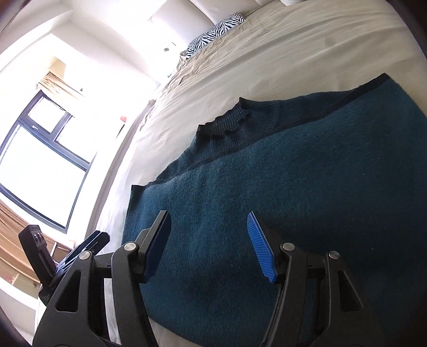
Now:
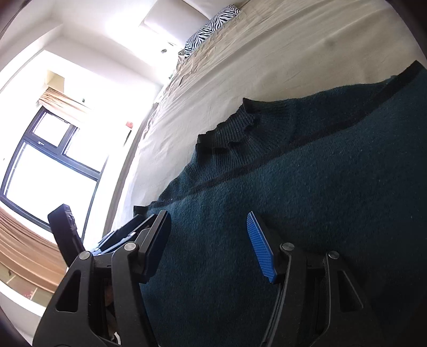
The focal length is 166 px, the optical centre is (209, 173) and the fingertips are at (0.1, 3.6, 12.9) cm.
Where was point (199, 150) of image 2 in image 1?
[199, 136]
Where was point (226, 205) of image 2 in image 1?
[220, 173]
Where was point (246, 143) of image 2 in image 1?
[239, 132]
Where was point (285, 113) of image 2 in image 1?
[271, 110]
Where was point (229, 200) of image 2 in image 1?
[222, 170]
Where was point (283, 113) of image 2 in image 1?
[269, 110]
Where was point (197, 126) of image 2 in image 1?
[196, 119]
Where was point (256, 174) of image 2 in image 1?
[244, 151]
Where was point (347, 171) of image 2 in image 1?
[311, 146]
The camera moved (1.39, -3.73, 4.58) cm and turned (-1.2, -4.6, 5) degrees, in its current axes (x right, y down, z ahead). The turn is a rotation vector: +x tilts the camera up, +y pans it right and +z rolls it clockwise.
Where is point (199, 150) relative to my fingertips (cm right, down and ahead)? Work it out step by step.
Match in image 1: (199, 136)
Lens distortion: small
Corrected for the turn = (199, 136) rotated by (1.2, 4.6, -5) degrees = (209, 133)
Disparity in y = 133 − 150 = -17 px
Pixels from centre = 133 − 173 = -40 px
Depth = (focal length × move down − pixels from centre × move ahead) ÷ disparity = (166 × (-3.73) − (-40) × 4.58) ÷ (-17) = (-619.18 − (-183.2)) ÷ (-17) = -435.98 ÷ (-17) = 25.6 cm
Right of the camera = (x − centre x) × depth ÷ focal length = (199 − 209) × 25.6 ÷ 166 = -1.5 cm
Down from the camera = (y − centre y) × depth ÷ focal length = (150 − 173) × 25.6 ÷ 166 = -3.5 cm
Offset = (right, down, depth) − fingertips = (-1.5, -3.5, 25.6) − (0.1, 3.6, 12.9) = (-1.6, -7.1, 12.7) cm
Would the fingertips close on that exact spot? no
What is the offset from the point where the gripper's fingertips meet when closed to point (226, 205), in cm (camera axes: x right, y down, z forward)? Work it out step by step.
Match in image 1: (220, 173)
Lens distortion: small
Corrected for the turn = (220, 173) rotated by (1.2, 4.6, -5) degrees = (233, 168)
Disparity in y = 168 − 205 = -37 px
Pixels from centre = 168 − 173 = -5 px
Depth = (focal length × move down − pixels from centre × move ahead) ÷ disparity = (166 × (-3.73) − (-5) × 4.58) ÷ (-37) = (-619.18 − (-22.9)) ÷ (-37) = -596.28 ÷ (-37) = 16.1 cm
Right of the camera = (x − centre x) × depth ÷ focal length = (226 − 209) × 16.1 ÷ 166 = 1.6 cm
Down from the camera = (y − centre y) × depth ÷ focal length = (205 − 173) × 16.1 ÷ 166 = 3.1 cm
Offset = (right, down, depth) − fingertips = (1.6, 3.1, 16.1) − (0.1, 3.6, 12.9) = (1.5, -0.5, 3.2) cm
Would the fingertips close on that exact spot? no
